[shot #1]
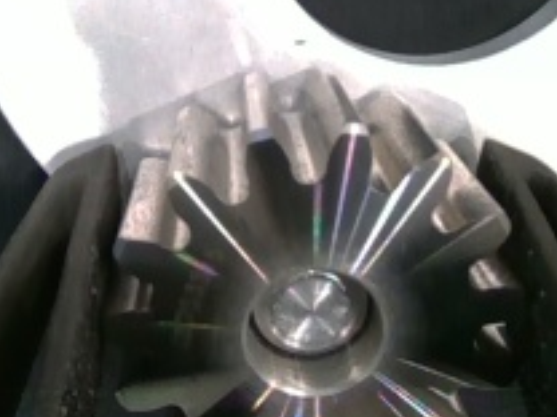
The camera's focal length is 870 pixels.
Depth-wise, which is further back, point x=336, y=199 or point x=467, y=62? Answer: Point x=467, y=62 is more distant.
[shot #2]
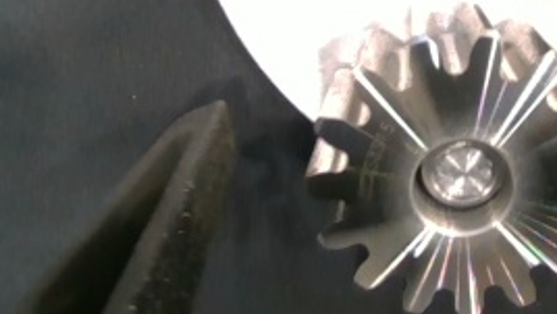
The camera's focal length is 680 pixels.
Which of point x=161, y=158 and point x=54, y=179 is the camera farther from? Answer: Farther: point x=54, y=179
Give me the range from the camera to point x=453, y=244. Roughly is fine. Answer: Approximately 0.11 m.
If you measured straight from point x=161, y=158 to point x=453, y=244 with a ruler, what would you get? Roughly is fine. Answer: Looks like 0.05 m.
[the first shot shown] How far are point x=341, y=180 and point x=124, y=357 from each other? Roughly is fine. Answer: roughly 0.03 m
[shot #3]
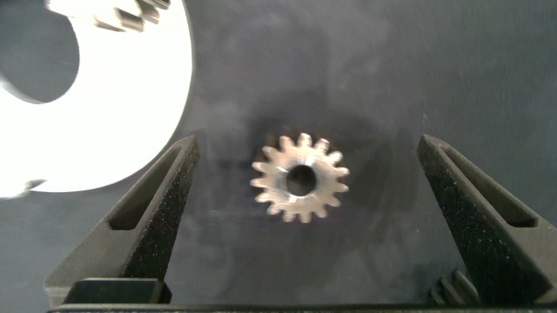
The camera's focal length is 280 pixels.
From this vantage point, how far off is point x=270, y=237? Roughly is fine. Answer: Roughly 0.16 m.
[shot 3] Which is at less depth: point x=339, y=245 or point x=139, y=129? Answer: Point x=139, y=129 is nearer the lens.
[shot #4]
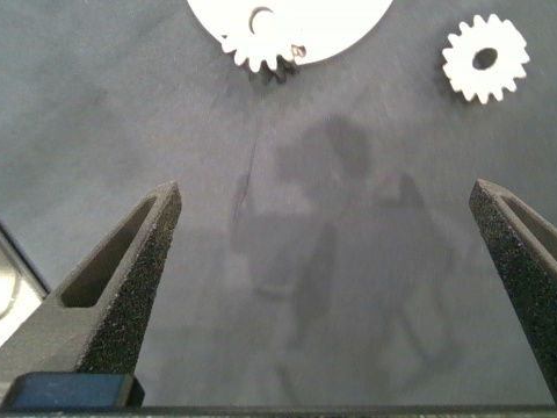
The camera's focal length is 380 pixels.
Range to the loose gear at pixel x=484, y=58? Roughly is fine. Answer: Approximately 0.22 m.
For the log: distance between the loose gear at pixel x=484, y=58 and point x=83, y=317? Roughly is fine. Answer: Around 0.24 m, point to point.
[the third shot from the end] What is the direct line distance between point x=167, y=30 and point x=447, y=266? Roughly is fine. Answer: Looks like 0.07 m.
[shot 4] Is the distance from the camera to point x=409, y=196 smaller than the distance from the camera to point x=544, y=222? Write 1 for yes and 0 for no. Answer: 0
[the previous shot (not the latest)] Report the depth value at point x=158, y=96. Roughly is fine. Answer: It's roughly 0.13 m from the lens.
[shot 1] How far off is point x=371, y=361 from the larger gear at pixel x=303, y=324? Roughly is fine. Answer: Around 0.01 m, point to point.
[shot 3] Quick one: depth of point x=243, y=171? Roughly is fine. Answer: About 0.15 m from the camera.
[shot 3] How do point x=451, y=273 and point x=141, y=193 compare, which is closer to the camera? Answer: Point x=141, y=193, I think.
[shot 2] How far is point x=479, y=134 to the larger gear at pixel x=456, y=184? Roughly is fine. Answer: Estimated: 0.01 m.
